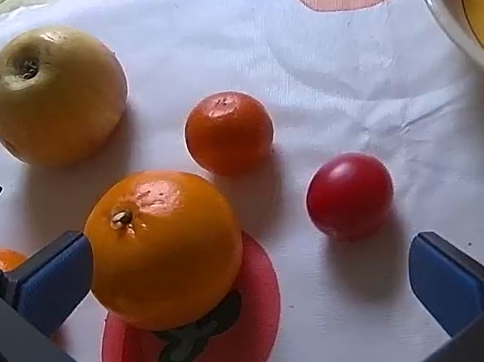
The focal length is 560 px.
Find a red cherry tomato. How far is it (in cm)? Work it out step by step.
Location: (348, 195)
Edge pixels: (305, 197), (393, 197)
Apparent size = 393 - 305 = 88 px
Real size ~ 3.2 cm
Distance from the camera = focal length * real size / apparent size = 560 * 3.2 / 88 = 20.4 cm
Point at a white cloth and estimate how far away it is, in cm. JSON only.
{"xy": [389, 96], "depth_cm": 23.9}
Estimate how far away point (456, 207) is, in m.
0.198
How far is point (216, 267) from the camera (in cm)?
18.8
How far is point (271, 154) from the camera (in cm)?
24.4
